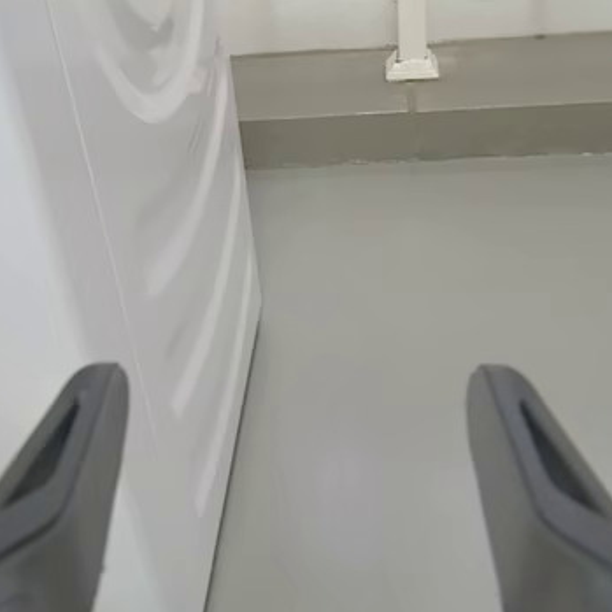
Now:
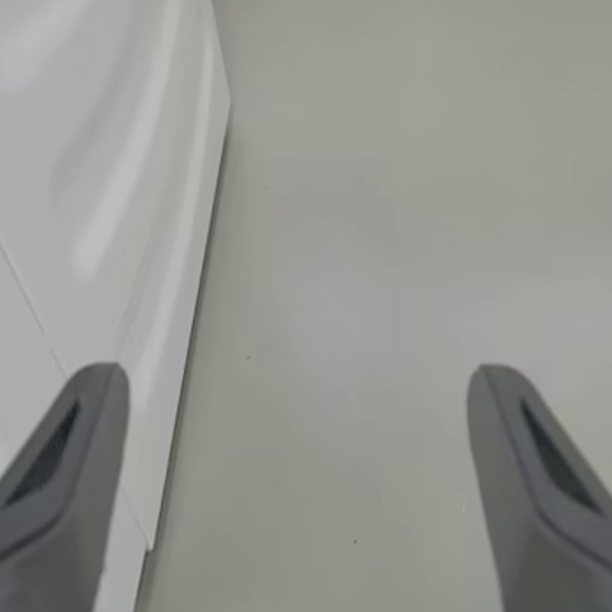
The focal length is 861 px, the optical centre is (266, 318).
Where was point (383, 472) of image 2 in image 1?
[372, 579]
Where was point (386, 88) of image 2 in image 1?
[383, 295]
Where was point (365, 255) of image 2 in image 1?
[364, 420]
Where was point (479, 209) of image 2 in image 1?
[451, 389]
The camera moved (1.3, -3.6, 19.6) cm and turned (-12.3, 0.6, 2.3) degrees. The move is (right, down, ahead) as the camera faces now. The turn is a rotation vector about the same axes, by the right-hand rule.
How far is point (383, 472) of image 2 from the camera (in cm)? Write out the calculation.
In image 1: (372, 579)
Lens distortion: small
Without the rotation = (372, 579) rotated by (12.3, -0.6, -2.3) degrees = (365, 383)
Shift in y = 383 - 472 = -89 px
Pixels from centre = 383 - 318 = 65 px
Depth = (focal length × move down - pixels from centre × move ahead) / shift = (861 × (-3.6) - 65 × 19.6) / (-89) = (-3099.6 - 1274) / (-89) = -4373.6 / (-89) = 49.1 cm
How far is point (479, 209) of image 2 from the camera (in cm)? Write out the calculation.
In image 1: (451, 389)
Lens distortion: small
Without the rotation = (451, 389) rotated by (12.3, -0.6, -2.3) degrees = (442, 196)
Shift in x = 442 - 479 = -37 px
Pixels from centre = 442 - 266 = 176 px
Depth = (focal length × move right - pixels from centre × move ahead) / shift = (861 × 1.3 - 176 × 19.6) / (-37) = (1119.3 - 3449.6) / (-37) = -2330.3 / (-37) = 63.0 cm
